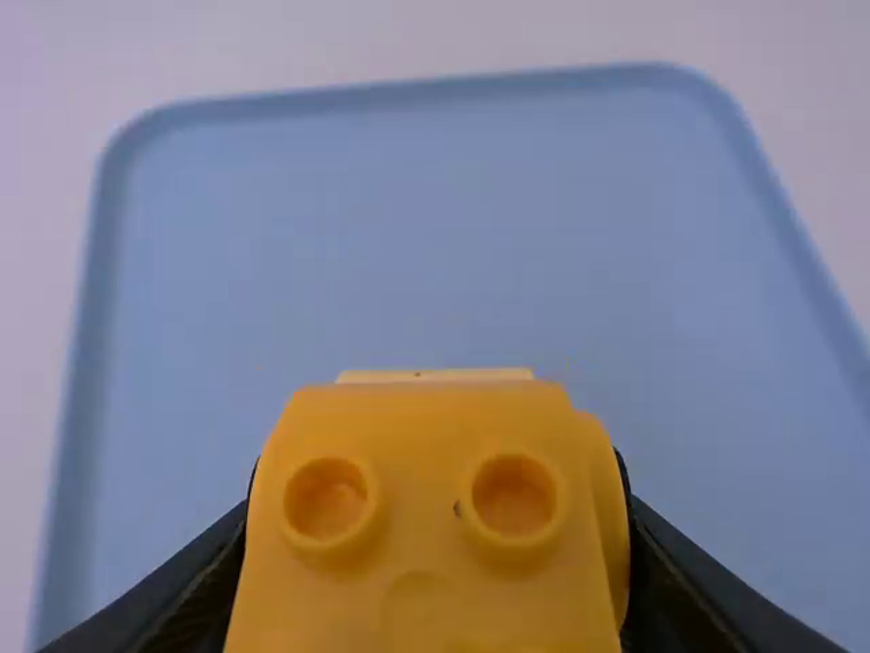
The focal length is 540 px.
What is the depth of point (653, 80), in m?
0.252
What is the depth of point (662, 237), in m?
0.214
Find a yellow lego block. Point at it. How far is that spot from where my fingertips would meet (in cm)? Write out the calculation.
Where the fingertips would meet: pixel (440, 528), depth ≈ 9.5 cm
Yellow lego block: pixel (422, 444), depth ≈ 7.6 cm
Ahead = object depth - fingertip depth = 7.6 - 9.5 = -1.9 cm
Right of the fingertips ≈ -0.3 cm
Down from the fingertips ≈ -1.9 cm
Total distance = sqrt(ahead^2 + right^2 + down^2) = sqrt((-1.9)^2 + (-0.3)^2 + (-1.9)^2) = 2.7 cm
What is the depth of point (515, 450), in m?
0.073
